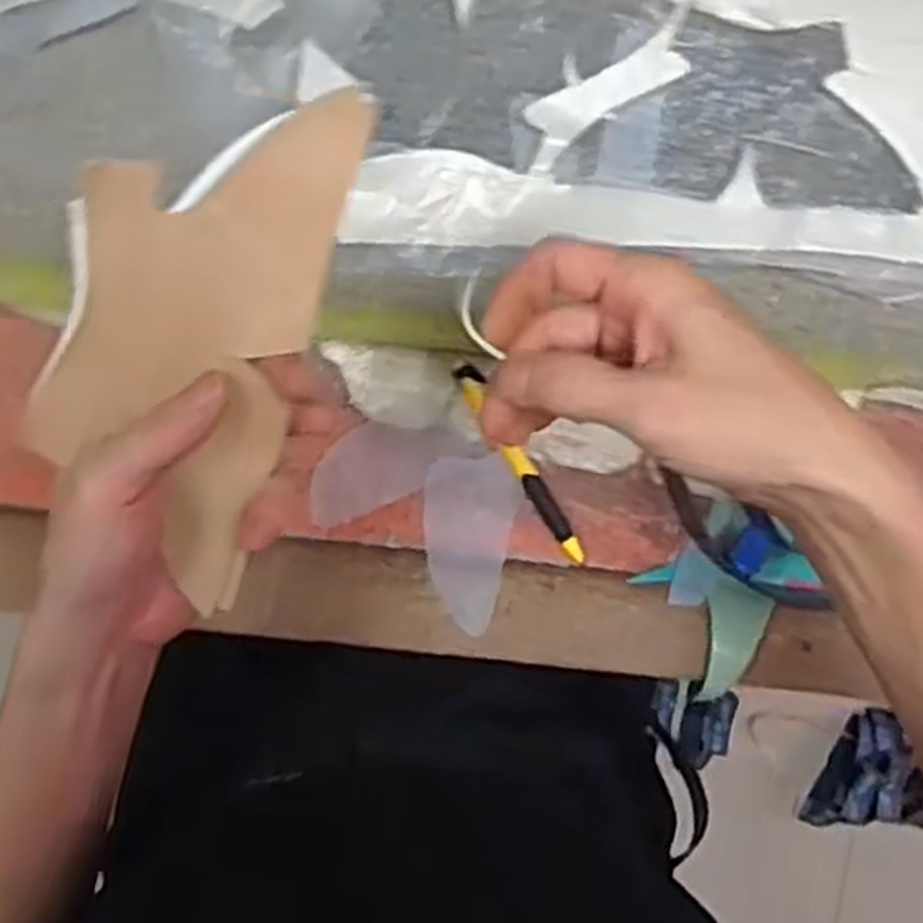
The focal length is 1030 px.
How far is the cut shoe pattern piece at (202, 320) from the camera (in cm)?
38.5
